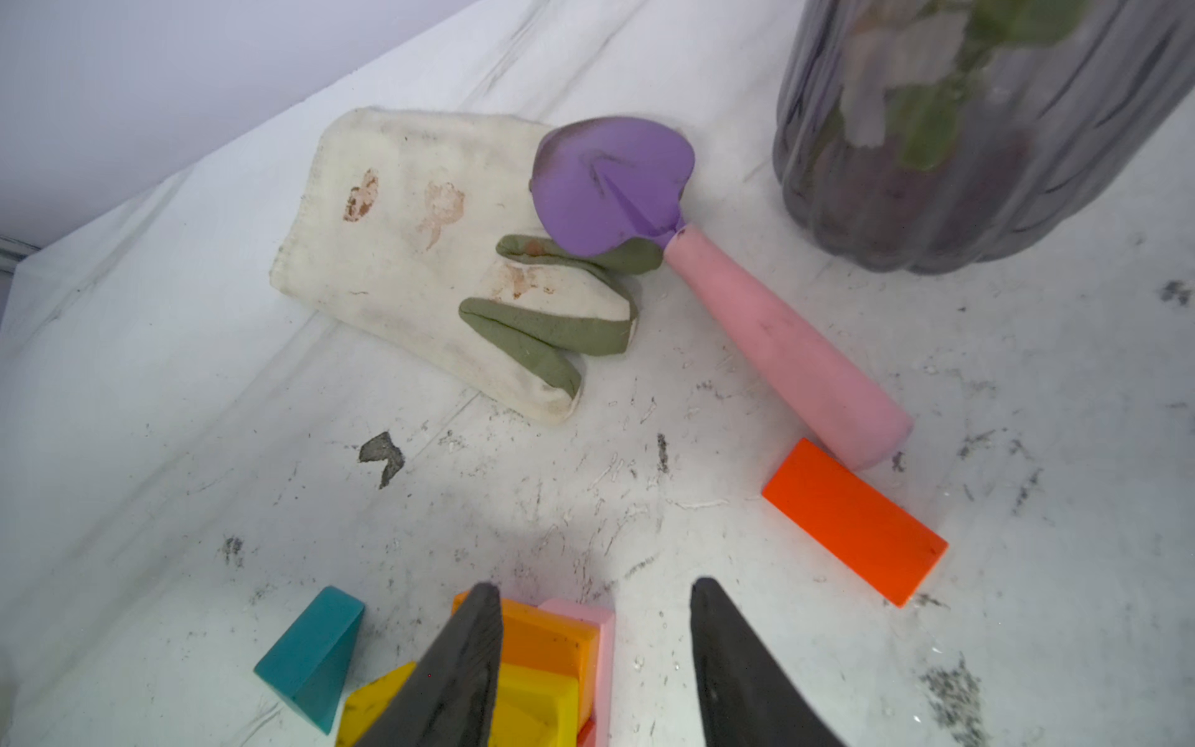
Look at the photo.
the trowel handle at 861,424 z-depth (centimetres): 13.6
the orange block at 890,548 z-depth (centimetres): 13.6
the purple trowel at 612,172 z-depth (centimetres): 18.5
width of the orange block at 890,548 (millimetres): 24
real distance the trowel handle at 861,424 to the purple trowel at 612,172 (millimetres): 134
